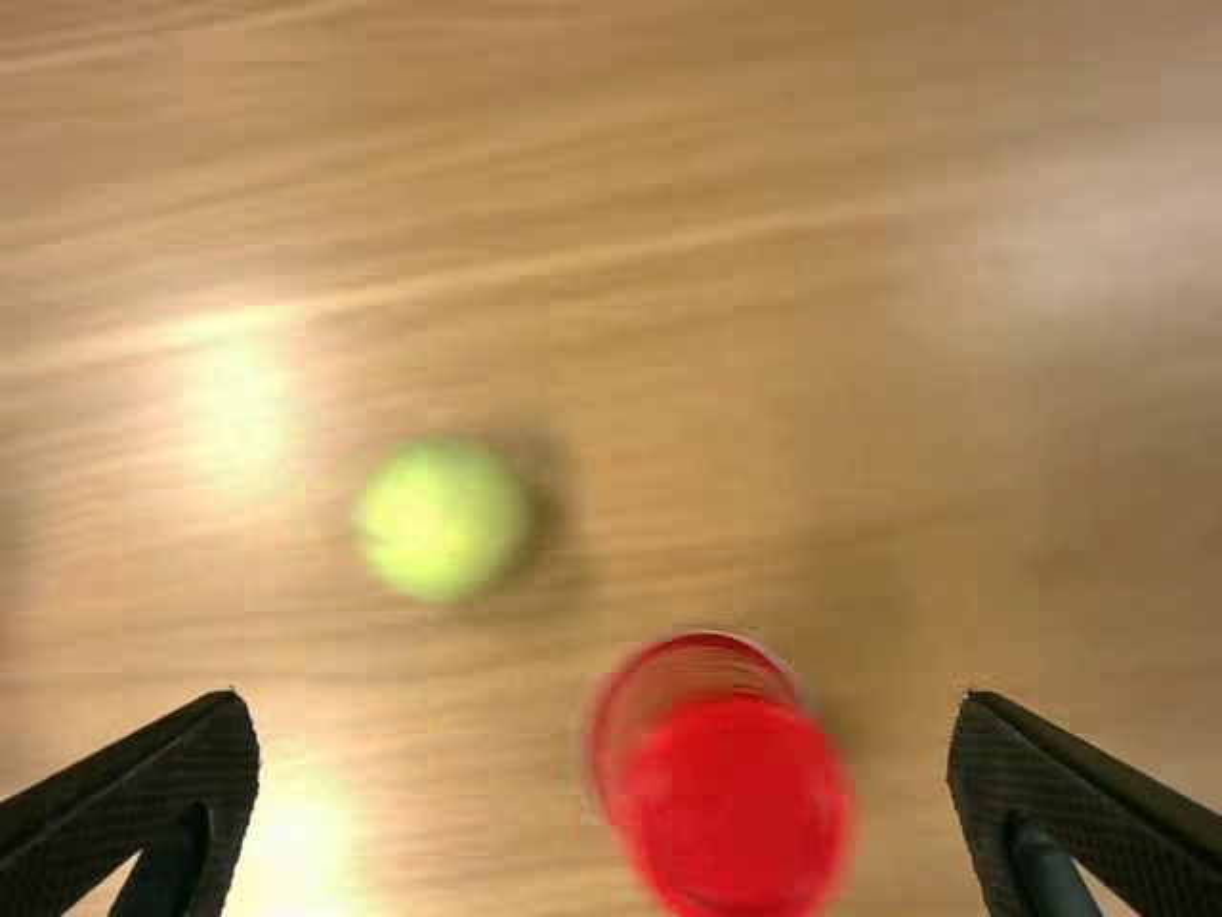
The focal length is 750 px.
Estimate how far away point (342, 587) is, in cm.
32.8
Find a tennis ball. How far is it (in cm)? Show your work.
Position in the image: (447, 520)
Edge pixels: (383, 580), (502, 461)
Apparent size = sqrt((502 - 383)^2 + (580 - 461)^2) = 168 px
True size: about 6.4 cm
Depth = focal length * true size / apparent size = 750 * 6.4 / 168 = 28.6 cm
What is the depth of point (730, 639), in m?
0.314
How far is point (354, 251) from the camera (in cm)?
36.4
